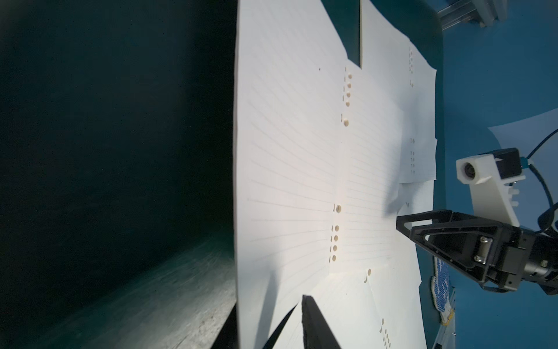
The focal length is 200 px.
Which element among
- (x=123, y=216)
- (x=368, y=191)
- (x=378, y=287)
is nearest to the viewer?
(x=123, y=216)

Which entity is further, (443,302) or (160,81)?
(443,302)

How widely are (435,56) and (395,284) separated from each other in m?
0.45

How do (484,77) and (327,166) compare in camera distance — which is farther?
(484,77)

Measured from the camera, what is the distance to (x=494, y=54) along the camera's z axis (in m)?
0.43

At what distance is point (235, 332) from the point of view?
0.226 feet

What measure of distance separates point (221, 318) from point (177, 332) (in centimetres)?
2.7

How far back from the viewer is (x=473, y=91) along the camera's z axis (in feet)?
1.53

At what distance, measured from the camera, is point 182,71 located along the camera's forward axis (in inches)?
4.22

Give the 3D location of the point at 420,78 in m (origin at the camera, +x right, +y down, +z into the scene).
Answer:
(0.249, -0.170, 0.335)

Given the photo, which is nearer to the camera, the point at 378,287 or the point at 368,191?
the point at 368,191

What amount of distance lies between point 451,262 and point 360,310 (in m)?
0.12

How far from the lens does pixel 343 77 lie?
0.19 m

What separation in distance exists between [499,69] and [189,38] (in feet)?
2.16

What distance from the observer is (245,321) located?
0.408 feet

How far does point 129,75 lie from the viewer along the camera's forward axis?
0.306 feet

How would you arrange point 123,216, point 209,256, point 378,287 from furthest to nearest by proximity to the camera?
1. point 378,287
2. point 209,256
3. point 123,216

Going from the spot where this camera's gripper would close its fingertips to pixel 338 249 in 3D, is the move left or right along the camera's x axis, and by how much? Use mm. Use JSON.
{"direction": "right", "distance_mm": 60}

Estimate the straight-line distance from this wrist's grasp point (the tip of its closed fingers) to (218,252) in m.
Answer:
0.05

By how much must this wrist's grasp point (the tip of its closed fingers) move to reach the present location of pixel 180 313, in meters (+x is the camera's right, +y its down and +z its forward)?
(-0.054, 0.018, 0.015)

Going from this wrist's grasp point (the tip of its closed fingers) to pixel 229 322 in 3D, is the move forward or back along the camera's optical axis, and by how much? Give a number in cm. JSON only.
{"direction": "back", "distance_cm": 2.1}

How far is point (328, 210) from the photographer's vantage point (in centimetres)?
17.0

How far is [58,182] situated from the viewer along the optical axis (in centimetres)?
8.1

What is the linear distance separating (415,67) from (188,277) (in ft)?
1.35

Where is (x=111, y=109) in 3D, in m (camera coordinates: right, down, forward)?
(-0.076, -0.032, 0.090)

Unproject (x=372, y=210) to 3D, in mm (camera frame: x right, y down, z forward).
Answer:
(114, 30, 232)

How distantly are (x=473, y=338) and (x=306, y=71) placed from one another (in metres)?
0.91
